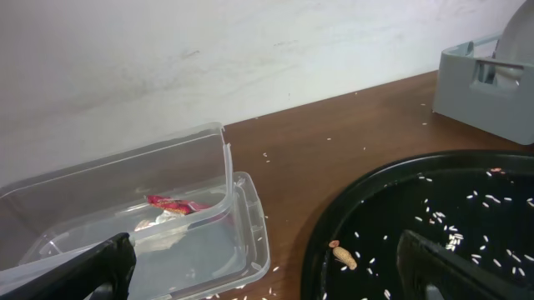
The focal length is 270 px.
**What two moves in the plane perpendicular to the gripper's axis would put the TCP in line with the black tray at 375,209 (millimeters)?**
126 millimeters right / 128 millimeters down

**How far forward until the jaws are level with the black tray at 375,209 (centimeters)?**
18.2 centimeters

